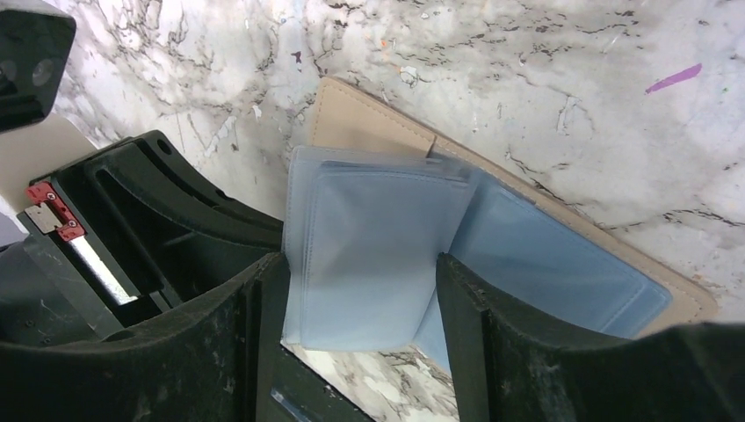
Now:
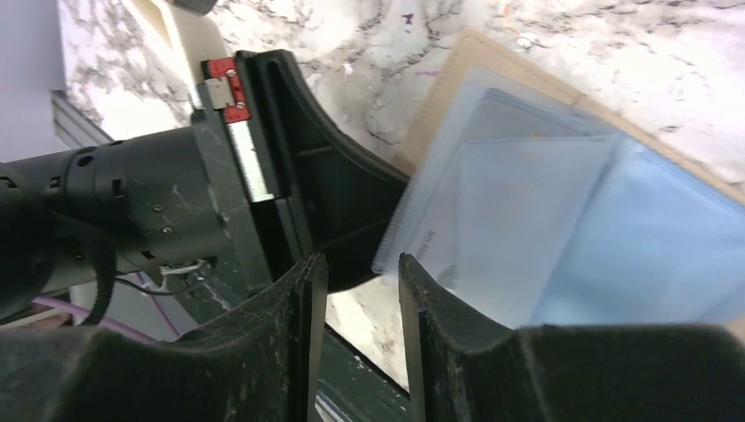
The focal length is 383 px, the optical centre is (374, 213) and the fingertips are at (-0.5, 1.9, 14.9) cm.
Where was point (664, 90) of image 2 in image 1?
[550, 124]
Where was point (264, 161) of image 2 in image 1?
[114, 268]
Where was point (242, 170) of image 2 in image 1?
[98, 278]
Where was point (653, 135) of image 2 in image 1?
[544, 174]
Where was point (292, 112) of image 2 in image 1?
[142, 209]
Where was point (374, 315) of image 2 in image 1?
[332, 349]
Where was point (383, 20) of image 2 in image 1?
[276, 60]
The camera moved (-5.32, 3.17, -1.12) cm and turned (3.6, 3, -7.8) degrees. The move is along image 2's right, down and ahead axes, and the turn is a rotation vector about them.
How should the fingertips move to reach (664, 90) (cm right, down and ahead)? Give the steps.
Match in image 1: (550, 124)
Lens distortion: small
With the camera's turn undone = (550, 124) rotated by (-3.6, -3, 7.8) degrees = (533, 173)
Shift in x = 533 − 664 = -131 px
Pixels from centre = 533 − 374 = 159 px
Depth = (focal length × move right − pixels from centre × move ahead) ÷ shift = (383 × (-5.32) − 159 × (-1.12)) ÷ (-131) = (-2037.56 − (-178.08)) ÷ (-131) = -1859.48 ÷ (-131) = 14.2 cm
Right of the camera ≈ 10.9 cm
Down from the camera ≈ -4.6 cm
From the fingertips = (right, down, depth) − fingertips = (10.9, -4.6, 14.2) − (-0.5, 1.9, 14.9) = (11.4, -6.5, -0.7) cm
Would closing now pinch that exact spot? no
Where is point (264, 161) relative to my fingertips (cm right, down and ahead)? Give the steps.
Match in image 1: (114, 268)
Lens distortion: small
With the camera's turn undone = (114, 268) rotated by (-3.6, -3, 7.8) degrees = (74, 256)
Shift in x = 74 − 264 = -190 px
Pixels from centre = 74 − 374 = -300 px
Depth = (focal length × move right − pixels from centre × move ahead) ÷ shift = (383 × (-5.32) − (-300) × (-1.12)) ÷ (-190) = (-2037.56 − 336) ÷ (-190) = -2373.56 ÷ (-190) = 12.5 cm
Right of the camera = (x − centre x) × depth ÷ focal length = (264 − 374) × 12.5 ÷ 383 = -3.6 cm
Down from the camera = (y − centre y) × depth ÷ focal length = (161 − 213) × 12.5 ÷ 383 = -1.7 cm
From the fingertips = (right, down, depth) − fingertips = (-3.6, -1.7, 12.5) − (-0.5, 1.9, 14.9) = (-3.1, -3.6, -2.4) cm
Would closing now pinch that exact spot? no
